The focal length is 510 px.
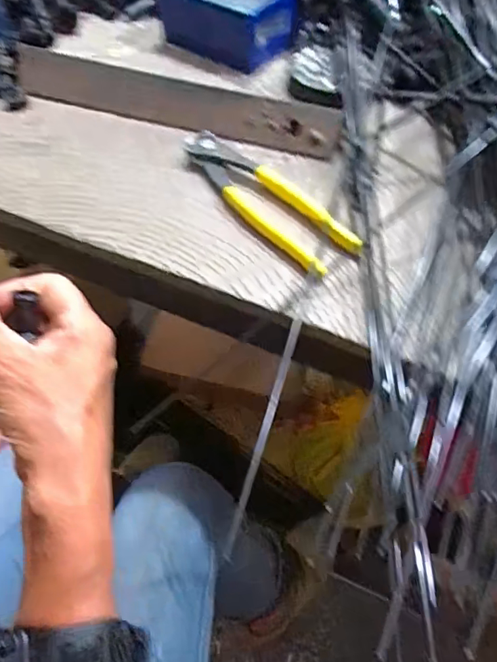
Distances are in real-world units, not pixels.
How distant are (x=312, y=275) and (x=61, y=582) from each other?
9.37 inches

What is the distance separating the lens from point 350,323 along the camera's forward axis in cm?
33.9

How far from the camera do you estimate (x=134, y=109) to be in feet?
1.603

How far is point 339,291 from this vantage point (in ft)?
1.163

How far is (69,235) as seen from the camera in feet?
1.296

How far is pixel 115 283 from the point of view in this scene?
1.392ft

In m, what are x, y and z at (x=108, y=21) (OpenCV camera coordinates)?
(-0.140, -0.297, 0.600)

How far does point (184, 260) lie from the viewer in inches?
15.00

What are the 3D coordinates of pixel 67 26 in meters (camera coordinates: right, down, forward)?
(-0.173, -0.279, 0.575)

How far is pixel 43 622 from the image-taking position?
0.717ft

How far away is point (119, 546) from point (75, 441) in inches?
8.30

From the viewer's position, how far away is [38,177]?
1.449 feet

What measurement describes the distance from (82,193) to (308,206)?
17.5 centimetres

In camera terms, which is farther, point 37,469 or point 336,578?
point 336,578

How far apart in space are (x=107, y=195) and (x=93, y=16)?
0.278 m

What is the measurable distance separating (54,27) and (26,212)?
26.9 cm

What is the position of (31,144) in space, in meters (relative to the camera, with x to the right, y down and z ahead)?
(-0.176, -0.139, 0.468)

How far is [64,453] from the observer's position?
230 mm

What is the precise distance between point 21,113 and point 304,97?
243 mm
